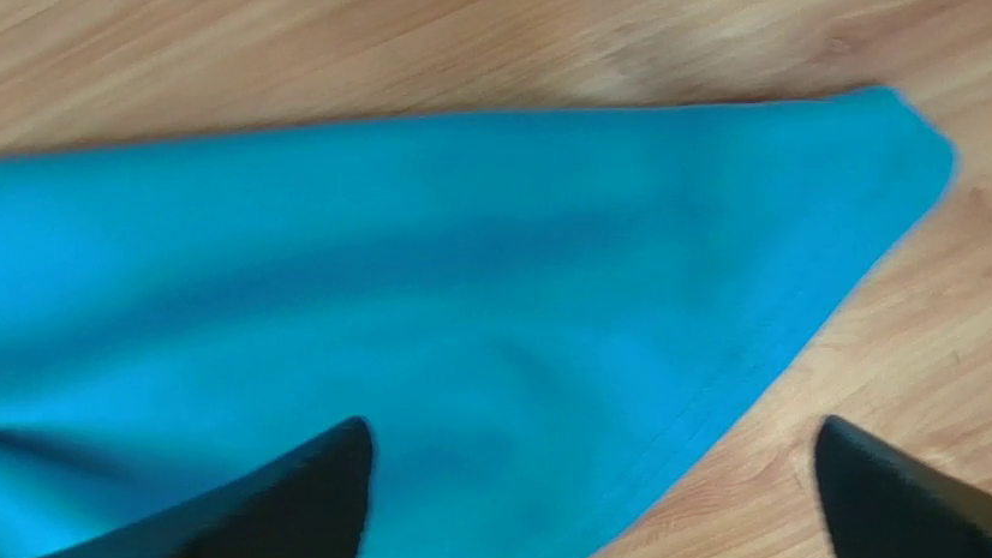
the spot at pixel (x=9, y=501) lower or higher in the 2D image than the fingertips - lower
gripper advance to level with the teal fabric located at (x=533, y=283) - 6.0 cm
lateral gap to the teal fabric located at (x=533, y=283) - 1.8 cm to the left
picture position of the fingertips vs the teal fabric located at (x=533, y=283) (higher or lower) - lower
